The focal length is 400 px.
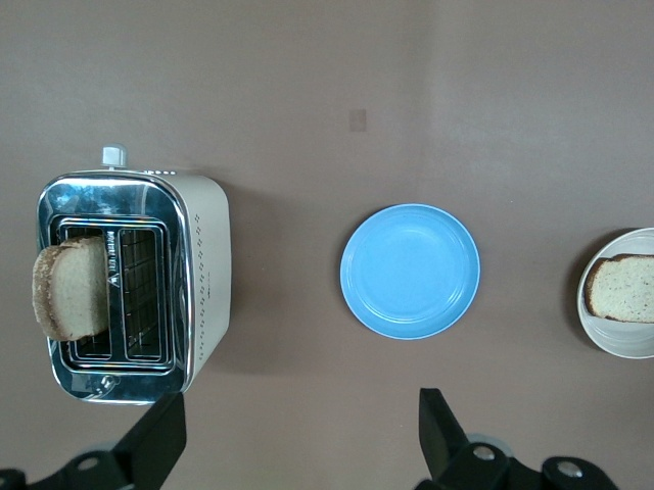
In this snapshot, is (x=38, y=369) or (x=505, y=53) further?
(x=38, y=369)

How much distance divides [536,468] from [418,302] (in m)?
0.355

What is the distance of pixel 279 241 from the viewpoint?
575 millimetres

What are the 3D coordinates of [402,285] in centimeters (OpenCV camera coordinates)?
(10.5, 5.3, 58.1)

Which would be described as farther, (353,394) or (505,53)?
(353,394)

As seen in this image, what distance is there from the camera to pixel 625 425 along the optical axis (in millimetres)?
630

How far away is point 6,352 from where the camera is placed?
0.602 meters

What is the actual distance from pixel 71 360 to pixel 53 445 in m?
0.341

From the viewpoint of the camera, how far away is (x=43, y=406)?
0.619 meters

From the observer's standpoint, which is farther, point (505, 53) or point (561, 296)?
point (561, 296)

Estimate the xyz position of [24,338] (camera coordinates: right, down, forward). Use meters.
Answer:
(-0.467, 0.136, 0.598)

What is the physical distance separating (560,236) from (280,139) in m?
0.428

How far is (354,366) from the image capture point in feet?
2.002

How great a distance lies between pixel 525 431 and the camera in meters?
0.631

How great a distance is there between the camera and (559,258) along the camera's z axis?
22.89 inches

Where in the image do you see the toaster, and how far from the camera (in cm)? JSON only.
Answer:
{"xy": [132, 285], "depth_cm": 41.5}

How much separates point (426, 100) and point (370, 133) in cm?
8.8

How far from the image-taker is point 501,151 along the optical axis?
554mm
